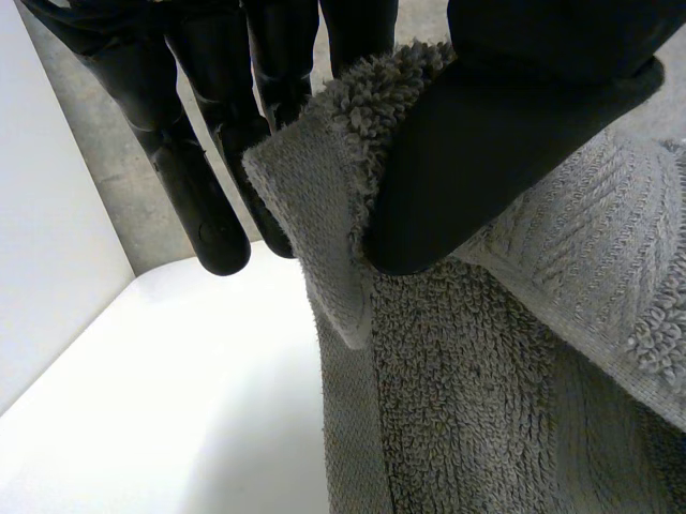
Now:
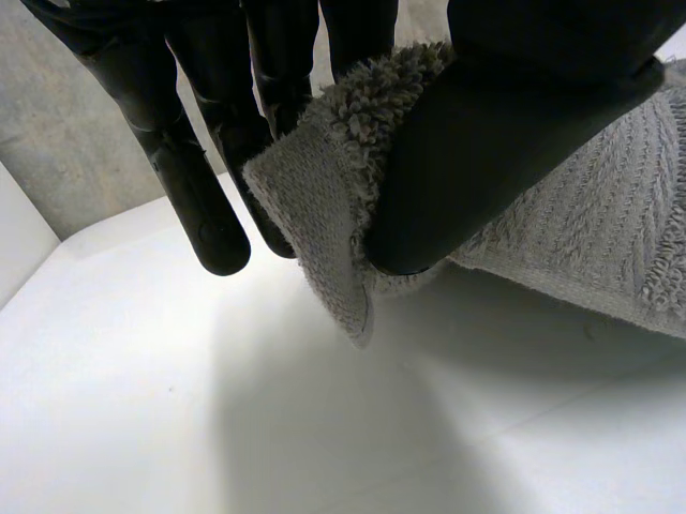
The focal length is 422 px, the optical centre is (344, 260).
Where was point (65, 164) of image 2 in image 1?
[154, 205]
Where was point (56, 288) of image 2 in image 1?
[127, 329]
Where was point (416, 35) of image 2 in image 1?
hidden
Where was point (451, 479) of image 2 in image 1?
out of view
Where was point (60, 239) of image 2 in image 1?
[135, 274]
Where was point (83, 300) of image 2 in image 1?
[152, 349]
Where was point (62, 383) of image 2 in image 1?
[125, 448]
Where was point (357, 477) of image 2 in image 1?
out of view
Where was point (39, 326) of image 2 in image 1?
[107, 369]
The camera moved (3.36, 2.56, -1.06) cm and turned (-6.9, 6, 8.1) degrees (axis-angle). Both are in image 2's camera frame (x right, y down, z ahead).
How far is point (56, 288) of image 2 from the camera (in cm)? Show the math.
Same point in image 1: (127, 329)
Lens distortion: small
Corrected for the turn = (127, 329) rotated by (6.9, -6, -8.1) degrees = (81, 315)
Shift in y = 315 - 288 = 27 px
Pixels from centre = 315 - 260 = 55 px
Depth = (focal length * move down - pixels from centre * move ahead) / shift = (422 * 2.56 - 55 * (-1.06)) / 27 = (1080.32 - (-58.3)) / 27 = 1138.62 / 27 = 42.2 cm
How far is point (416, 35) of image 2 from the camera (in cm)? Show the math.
Same point in image 1: hidden, so can't triangulate
Depth: about 59.7 cm
